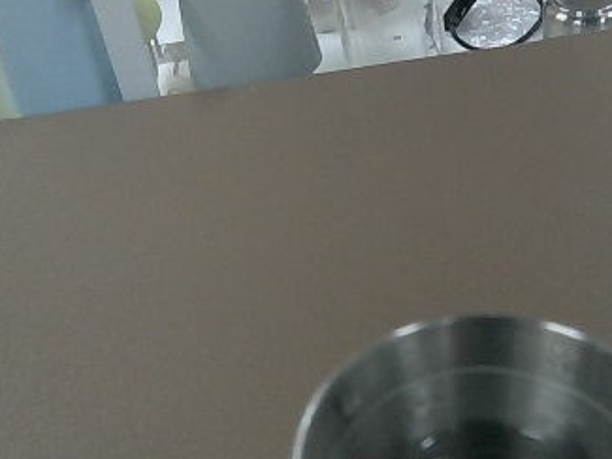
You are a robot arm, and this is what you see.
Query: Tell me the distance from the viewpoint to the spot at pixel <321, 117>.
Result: Roughly 0.40 metres.
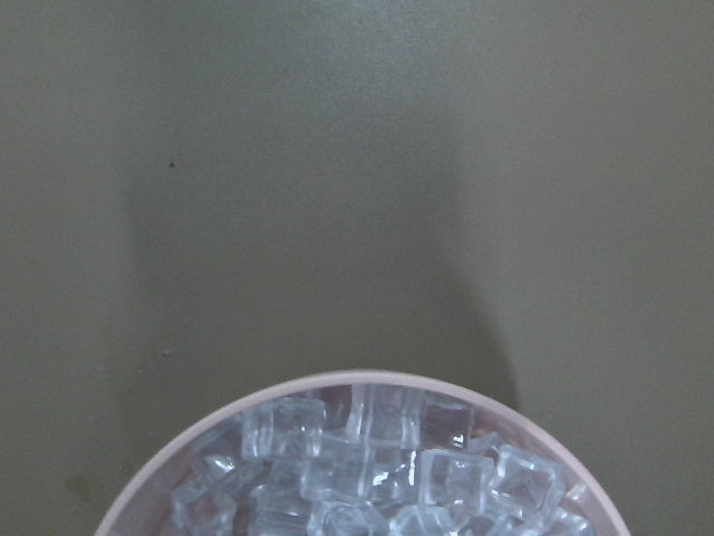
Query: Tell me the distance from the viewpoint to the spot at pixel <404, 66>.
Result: Roughly 0.26 metres.
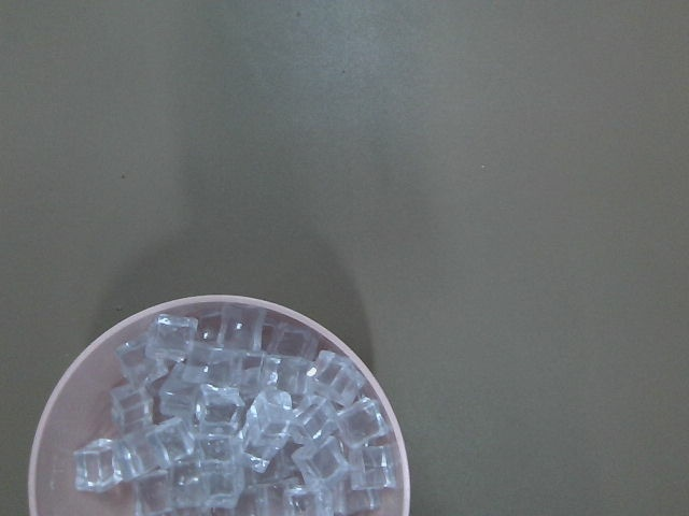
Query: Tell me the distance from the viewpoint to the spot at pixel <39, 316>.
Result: Roughly 0.36 metres.
